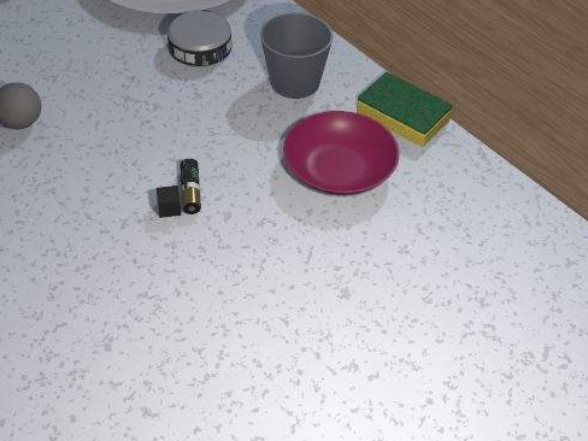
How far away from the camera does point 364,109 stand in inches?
44.58

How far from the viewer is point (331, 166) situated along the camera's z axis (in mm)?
1079

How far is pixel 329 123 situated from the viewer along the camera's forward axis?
1.107 metres

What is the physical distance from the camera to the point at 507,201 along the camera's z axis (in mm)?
1054

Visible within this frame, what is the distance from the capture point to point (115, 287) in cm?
96.1

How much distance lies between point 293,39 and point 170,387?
50.7 centimetres

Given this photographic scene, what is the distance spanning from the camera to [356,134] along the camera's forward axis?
110.6 centimetres

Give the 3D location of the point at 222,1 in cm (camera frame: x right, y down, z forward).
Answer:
(-10.1, -30.6, 126.0)

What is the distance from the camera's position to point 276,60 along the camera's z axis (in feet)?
3.651

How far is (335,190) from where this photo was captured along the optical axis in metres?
1.018

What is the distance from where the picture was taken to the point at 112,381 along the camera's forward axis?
887mm

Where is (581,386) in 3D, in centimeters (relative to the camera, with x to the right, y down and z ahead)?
(28.3, 16.3, 89.4)

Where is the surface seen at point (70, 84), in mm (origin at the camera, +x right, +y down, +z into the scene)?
(-289, -175, 1171)
